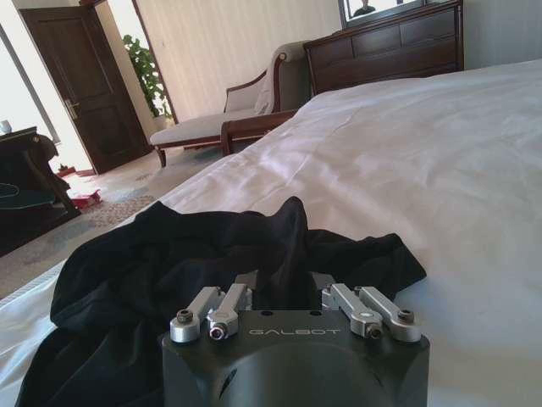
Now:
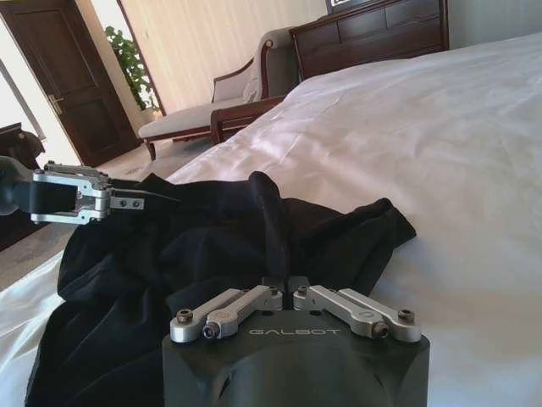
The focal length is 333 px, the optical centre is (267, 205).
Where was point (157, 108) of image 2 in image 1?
[169, 115]
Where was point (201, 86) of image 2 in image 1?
[214, 96]
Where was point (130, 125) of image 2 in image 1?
[143, 131]
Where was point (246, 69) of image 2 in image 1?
[259, 81]
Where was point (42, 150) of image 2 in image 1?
[56, 153]
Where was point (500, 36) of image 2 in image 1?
[516, 56]
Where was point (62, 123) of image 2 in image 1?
[76, 127]
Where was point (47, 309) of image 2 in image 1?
[39, 333]
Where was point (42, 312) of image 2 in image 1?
[35, 335]
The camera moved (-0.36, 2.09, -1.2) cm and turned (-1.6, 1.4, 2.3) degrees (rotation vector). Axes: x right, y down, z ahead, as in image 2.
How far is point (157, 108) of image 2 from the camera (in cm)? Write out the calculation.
Same point in image 1: (169, 115)
Lens distortion: small
Without the rotation = (169, 115) rotated by (1.6, -1.4, -2.3) degrees = (155, 108)
Shift in x = 155 - 157 = -2 px, too small to triangulate
Depth by eye ~ 464.3 cm
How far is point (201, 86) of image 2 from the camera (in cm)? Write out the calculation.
Same point in image 1: (214, 96)
Lens distortion: small
Without the rotation = (214, 96) rotated by (1.6, -1.4, -2.3) degrees = (200, 88)
Shift in y = 88 - 86 = 2 px, too small to triangulate
Depth by eye ~ 386.0 cm
